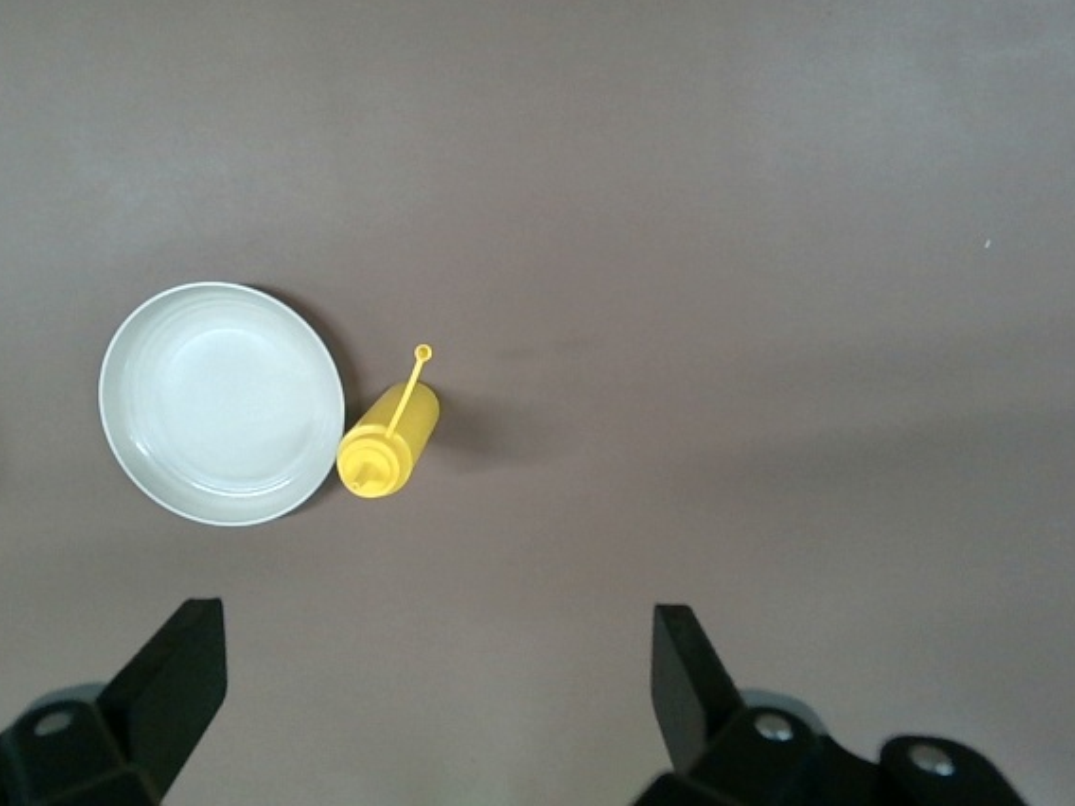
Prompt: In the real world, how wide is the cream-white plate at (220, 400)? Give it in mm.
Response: 196 millimetres

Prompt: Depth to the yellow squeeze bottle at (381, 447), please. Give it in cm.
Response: 44.0 centimetres

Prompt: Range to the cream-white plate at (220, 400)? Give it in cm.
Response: 59.3 centimetres

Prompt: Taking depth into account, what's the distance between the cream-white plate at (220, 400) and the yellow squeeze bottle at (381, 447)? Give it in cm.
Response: 21.8 centimetres

